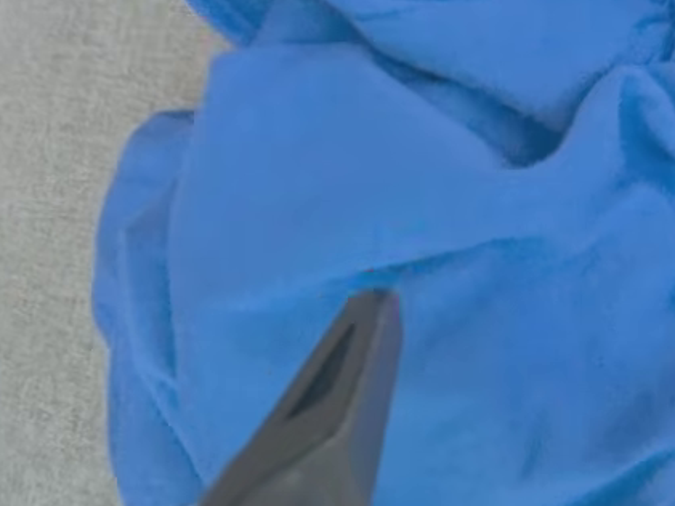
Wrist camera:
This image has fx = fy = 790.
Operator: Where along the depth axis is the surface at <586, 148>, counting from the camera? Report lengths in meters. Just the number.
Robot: 0.136
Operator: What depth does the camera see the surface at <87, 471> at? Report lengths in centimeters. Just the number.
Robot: 22.7
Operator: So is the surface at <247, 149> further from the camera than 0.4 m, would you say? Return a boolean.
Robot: False
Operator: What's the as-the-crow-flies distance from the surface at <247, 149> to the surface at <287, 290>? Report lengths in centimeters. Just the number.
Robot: 2.8
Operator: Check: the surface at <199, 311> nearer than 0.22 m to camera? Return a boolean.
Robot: True
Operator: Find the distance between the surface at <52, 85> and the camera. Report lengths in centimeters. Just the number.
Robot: 24.0
